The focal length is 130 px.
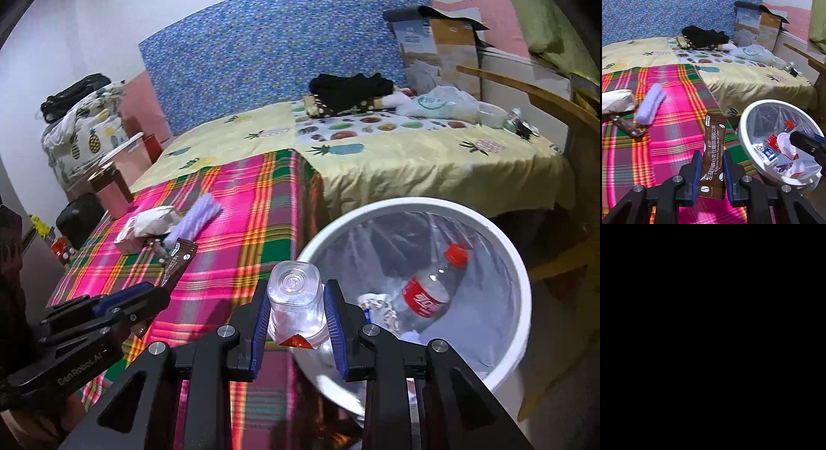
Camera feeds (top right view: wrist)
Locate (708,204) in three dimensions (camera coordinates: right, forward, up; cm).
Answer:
(-0.7, 14.1, -12.1)

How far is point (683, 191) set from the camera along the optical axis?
0.213 ft

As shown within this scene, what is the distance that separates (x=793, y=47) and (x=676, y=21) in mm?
1159

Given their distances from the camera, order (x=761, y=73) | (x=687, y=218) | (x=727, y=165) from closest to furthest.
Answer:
(x=727, y=165) < (x=687, y=218) < (x=761, y=73)

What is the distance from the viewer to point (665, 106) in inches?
10.71

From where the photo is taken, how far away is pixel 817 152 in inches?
3.81

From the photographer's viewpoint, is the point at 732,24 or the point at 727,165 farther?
the point at 732,24

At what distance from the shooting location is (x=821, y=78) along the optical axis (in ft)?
2.719

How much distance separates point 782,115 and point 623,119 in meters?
0.401

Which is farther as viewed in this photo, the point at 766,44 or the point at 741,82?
the point at 766,44

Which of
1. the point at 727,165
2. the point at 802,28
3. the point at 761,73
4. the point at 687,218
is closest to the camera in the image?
the point at 727,165

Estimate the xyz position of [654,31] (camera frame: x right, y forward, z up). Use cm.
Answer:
(-60.2, 104.6, 83.5)

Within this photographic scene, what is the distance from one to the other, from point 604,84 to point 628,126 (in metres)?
0.252

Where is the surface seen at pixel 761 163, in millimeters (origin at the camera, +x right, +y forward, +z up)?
(79, 196, -85)

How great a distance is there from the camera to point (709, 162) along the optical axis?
11.1 centimetres

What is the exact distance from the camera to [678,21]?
1.071 metres

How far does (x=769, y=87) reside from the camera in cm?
68.4

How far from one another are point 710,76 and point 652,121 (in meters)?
0.431

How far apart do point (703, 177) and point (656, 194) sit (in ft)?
0.152

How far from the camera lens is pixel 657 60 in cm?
67.3

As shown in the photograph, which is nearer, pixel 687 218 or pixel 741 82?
pixel 687 218

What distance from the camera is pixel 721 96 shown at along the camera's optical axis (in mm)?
612

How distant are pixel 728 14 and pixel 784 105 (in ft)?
4.478
